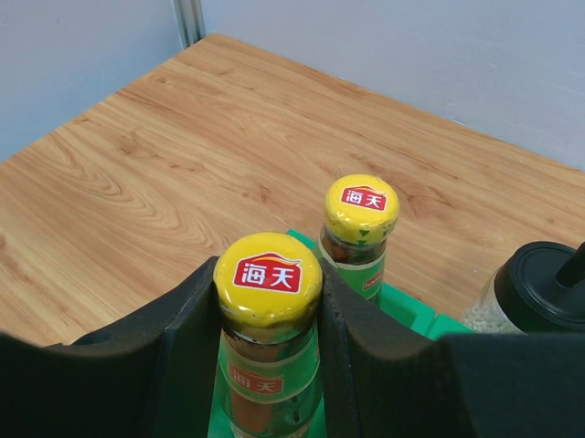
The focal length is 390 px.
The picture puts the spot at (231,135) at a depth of 0.490 metres.
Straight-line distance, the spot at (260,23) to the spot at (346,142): 0.253 metres.
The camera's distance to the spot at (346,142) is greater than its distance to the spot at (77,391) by 0.434 metres.
